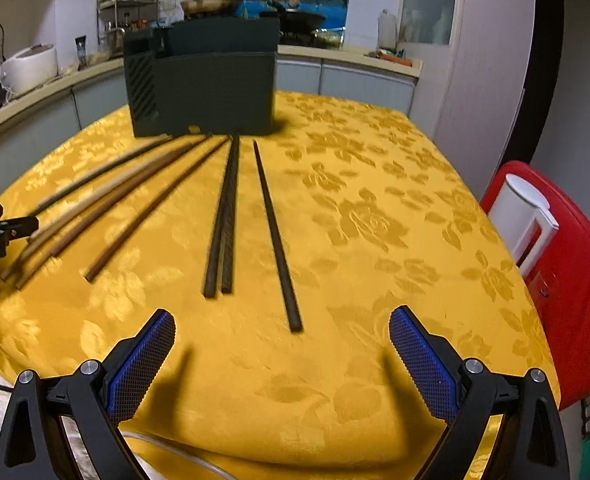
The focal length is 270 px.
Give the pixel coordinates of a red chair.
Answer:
(565, 265)

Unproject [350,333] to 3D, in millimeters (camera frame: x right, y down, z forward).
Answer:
(32, 53, 143)

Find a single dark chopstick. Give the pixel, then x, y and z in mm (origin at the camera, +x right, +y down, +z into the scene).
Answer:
(273, 230), at (-16, -7, 197)

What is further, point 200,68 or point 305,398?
point 200,68

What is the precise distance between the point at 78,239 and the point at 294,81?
1005 millimetres

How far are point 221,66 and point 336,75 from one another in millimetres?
803

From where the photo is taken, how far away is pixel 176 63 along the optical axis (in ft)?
0.837

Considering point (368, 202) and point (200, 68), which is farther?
point (200, 68)

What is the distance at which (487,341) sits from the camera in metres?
0.140

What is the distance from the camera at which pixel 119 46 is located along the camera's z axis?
86.8 centimetres

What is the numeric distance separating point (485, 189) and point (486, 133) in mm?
231

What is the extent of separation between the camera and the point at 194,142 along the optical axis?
0.304 metres

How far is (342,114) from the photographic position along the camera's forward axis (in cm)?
46.1

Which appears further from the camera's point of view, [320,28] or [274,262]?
[320,28]

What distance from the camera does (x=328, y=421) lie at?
10.5 centimetres

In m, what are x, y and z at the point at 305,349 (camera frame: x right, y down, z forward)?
(0.006, 0.058, 0.134)

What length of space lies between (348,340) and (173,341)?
92 mm

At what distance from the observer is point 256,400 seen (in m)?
0.110

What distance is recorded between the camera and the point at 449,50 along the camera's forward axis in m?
0.561
